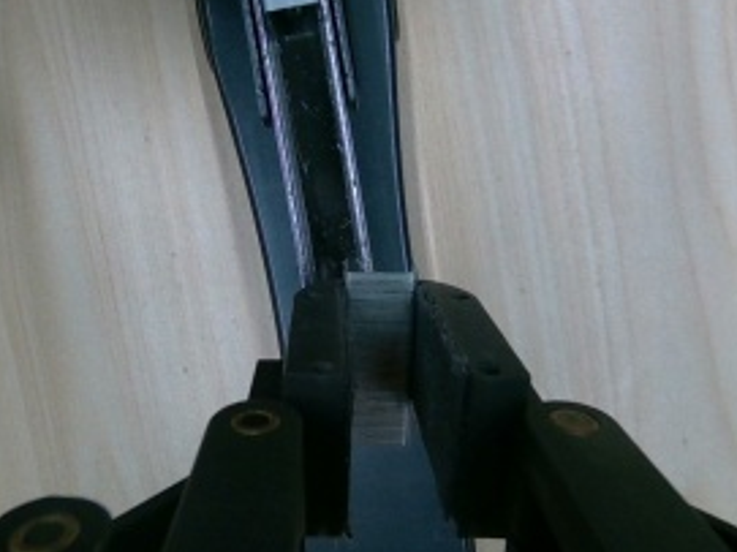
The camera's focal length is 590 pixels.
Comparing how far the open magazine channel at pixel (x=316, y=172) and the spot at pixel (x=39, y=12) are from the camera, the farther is the spot at pixel (x=39, y=12).
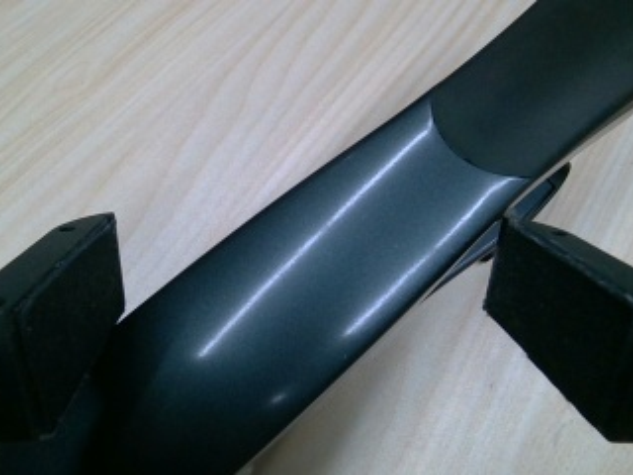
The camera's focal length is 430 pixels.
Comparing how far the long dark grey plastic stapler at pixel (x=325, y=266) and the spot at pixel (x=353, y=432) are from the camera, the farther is the spot at pixel (x=353, y=432).
